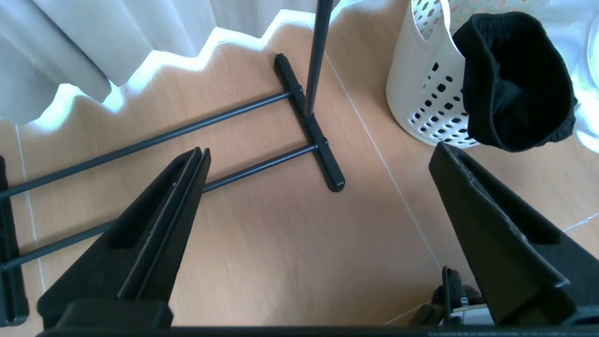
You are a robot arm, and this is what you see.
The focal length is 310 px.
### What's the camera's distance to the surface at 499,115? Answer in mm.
477 mm.

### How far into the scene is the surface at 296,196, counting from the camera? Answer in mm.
I'd say 742 mm.

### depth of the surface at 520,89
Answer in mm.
479 mm.

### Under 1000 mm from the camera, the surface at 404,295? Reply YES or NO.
YES

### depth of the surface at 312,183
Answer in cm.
I'd estimate 75.4 cm.

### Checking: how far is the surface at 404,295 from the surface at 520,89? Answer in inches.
Approximately 18.4 in.

